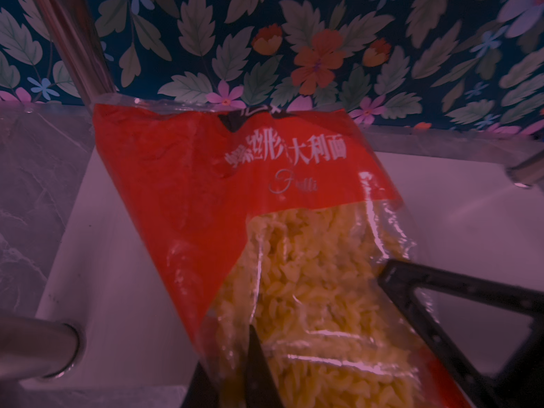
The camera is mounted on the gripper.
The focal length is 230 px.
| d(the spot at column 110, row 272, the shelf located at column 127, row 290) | 0.018 meters |
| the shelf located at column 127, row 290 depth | 0.148 meters |
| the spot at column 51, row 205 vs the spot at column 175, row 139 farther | the spot at column 51, row 205 |
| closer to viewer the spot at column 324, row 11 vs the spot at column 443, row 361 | the spot at column 443, row 361 |
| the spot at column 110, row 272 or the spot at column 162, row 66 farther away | the spot at column 162, row 66 |
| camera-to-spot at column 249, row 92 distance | 0.356 meters |
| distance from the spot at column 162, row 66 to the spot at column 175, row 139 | 0.235 meters |
